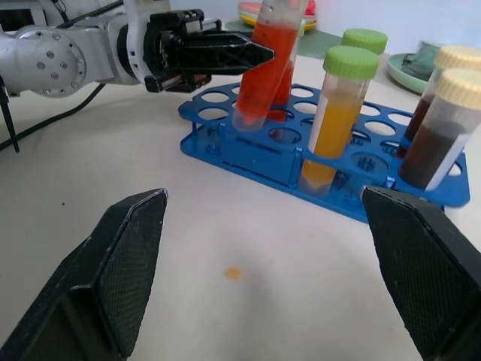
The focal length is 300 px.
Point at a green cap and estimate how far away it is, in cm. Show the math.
Location: (373, 40)
Edges: (344, 33), (385, 45)
Size in pixels = sqrt((385 - 344)^2 + (45 - 33)^2) = 43 px
Real size: about 3.4 cm
Distance = focal length * real size / size in pixels = 300 * 3.4 / 43 = 23.7 cm
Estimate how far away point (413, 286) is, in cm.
7.2
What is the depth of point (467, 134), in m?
0.180
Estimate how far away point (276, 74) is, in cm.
23.0
